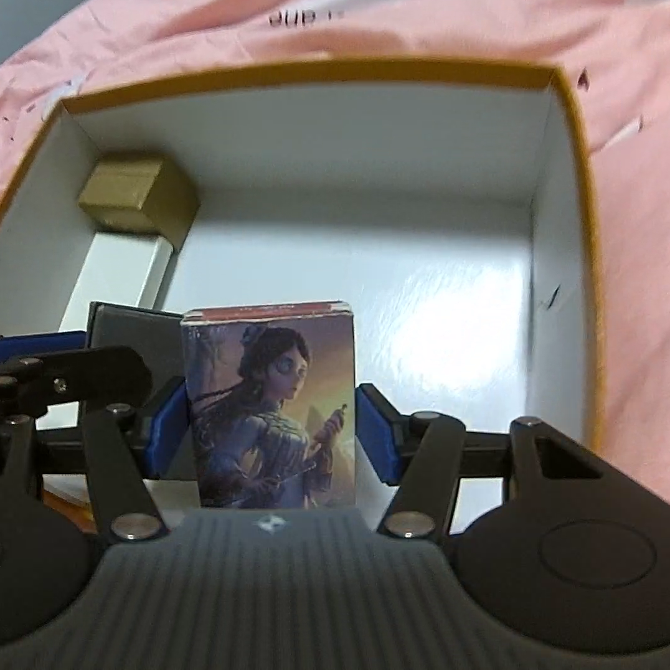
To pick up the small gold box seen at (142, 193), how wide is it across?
approx. 5.5 cm
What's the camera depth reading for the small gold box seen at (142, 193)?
approx. 28.4 cm
